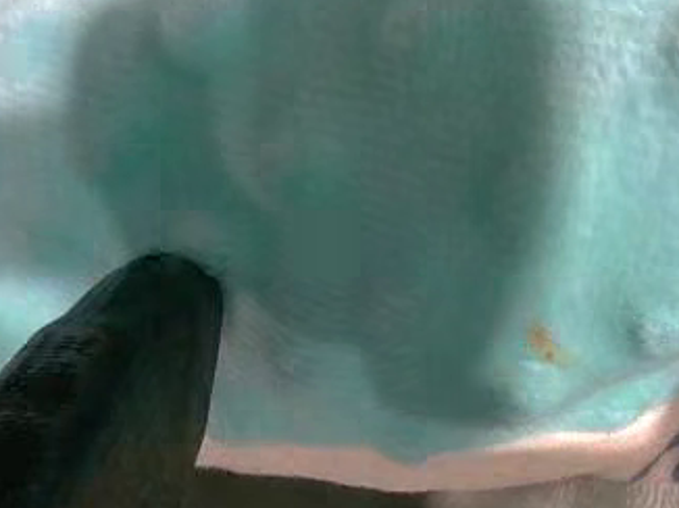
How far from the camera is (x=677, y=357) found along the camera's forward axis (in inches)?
3.34

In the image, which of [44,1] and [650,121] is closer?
[650,121]

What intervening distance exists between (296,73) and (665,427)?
6.8 cm

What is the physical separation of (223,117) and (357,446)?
1.99 inches

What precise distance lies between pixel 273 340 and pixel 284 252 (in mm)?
14

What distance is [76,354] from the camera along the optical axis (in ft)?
0.261

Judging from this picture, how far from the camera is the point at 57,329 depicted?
0.269 ft

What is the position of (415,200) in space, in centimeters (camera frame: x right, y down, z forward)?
(0.8, -0.5, 8.5)

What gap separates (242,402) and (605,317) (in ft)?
0.178

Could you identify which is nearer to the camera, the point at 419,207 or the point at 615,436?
the point at 419,207

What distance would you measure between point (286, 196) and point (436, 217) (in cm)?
1.7

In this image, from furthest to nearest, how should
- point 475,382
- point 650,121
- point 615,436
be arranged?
1. point 615,436
2. point 475,382
3. point 650,121

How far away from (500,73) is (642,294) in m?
0.025

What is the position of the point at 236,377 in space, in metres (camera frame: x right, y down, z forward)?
(-0.013, 0.016, 0.113)

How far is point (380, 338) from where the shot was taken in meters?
0.098

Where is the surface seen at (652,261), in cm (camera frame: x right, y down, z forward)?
(2.9, 0.1, 7.6)

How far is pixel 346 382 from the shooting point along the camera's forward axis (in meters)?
0.105

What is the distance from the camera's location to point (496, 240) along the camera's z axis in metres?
0.081

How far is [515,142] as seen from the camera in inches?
2.96

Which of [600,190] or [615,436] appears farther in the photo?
[615,436]

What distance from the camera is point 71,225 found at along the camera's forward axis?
0.348 feet

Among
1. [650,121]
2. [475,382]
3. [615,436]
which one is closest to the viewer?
[650,121]

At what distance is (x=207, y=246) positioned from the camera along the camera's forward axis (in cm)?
10.2
